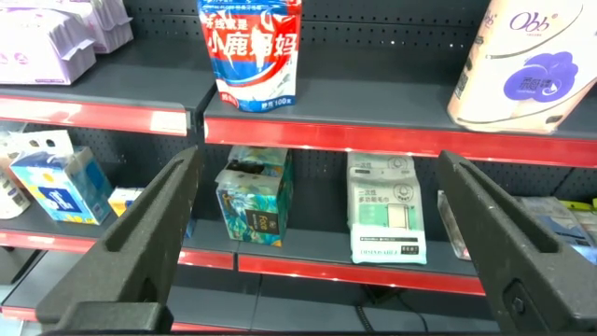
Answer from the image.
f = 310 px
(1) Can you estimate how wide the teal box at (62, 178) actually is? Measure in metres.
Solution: 0.197 metres
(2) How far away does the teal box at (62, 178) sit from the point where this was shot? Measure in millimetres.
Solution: 657 millimetres
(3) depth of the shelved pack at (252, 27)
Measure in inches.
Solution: 16.6 inches
